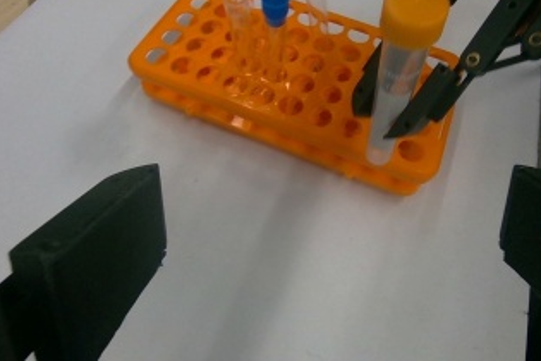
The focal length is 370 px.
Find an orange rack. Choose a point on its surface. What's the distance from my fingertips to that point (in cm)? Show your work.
Where the fingertips would meet: pixel (330, 179), depth ≈ 11.4 cm
Orange rack: pixel (289, 112), depth ≈ 28.1 cm
Ahead = object depth − fingertip depth = 28.1 − 11.4 = 16.7 cm
Right of the fingertips ≈ -1.7 cm
Down from the fingertips ≈ -3.9 cm
Distance = √(ahead² + right² + down²) = √(16.7² + (-1.7)² + (-3.9)²) = 17.2 cm
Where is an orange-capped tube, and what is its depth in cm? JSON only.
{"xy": [416, 4], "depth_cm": 11.7}
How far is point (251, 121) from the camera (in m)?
0.29
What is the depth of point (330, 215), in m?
0.28
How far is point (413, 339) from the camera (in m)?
0.24
